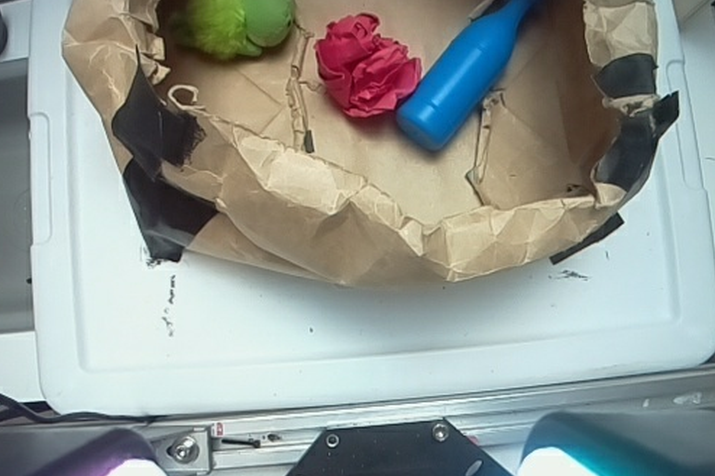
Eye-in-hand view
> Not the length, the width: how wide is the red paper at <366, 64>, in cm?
Maybe 5.4 cm.
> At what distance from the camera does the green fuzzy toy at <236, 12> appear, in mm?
I'd say 259 mm.
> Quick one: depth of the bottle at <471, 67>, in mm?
Approximately 260 mm.
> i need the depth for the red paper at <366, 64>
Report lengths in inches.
Maybe 10.0 in.
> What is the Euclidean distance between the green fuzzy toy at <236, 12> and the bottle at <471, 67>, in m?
I get 0.134 m.
